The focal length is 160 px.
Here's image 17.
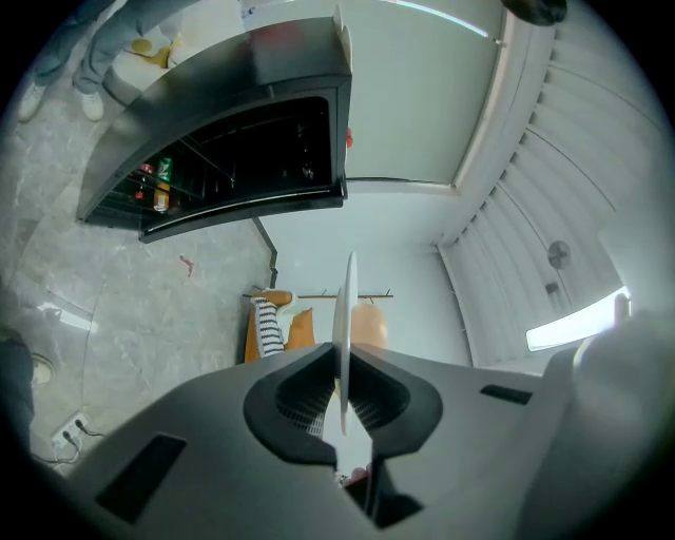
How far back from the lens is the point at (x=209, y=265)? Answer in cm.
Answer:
104.8
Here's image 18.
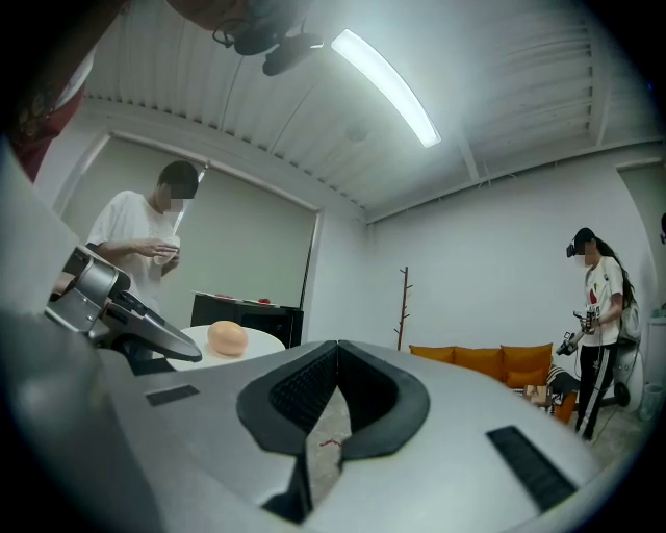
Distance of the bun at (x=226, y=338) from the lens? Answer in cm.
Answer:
14.7
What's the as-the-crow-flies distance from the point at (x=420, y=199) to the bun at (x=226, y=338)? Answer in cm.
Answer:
252.9
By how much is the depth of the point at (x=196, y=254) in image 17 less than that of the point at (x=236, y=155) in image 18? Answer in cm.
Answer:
57.5
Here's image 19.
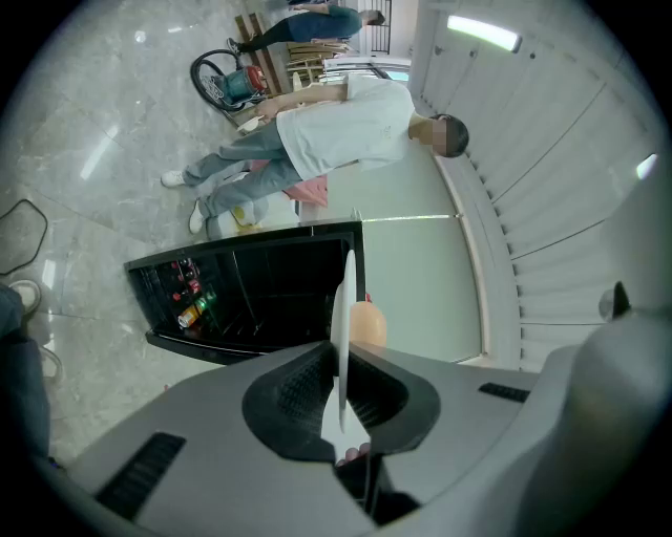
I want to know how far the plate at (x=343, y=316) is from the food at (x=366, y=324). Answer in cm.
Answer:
3.7
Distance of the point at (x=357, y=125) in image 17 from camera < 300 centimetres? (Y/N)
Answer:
Y
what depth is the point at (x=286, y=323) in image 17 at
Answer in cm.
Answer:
148.1
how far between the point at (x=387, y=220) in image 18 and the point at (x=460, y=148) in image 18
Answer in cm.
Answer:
153.3
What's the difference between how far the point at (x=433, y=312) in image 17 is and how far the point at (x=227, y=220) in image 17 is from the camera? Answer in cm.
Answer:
134.6
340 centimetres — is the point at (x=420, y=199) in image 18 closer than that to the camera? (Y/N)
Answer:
Y
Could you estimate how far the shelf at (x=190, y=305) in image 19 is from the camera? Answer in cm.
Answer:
54.8
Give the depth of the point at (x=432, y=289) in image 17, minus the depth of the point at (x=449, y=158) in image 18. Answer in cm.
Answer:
56.4
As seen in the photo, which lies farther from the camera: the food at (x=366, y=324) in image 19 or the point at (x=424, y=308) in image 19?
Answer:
point at (x=424, y=308) in image 19
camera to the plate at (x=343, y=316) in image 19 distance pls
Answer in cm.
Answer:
9.7
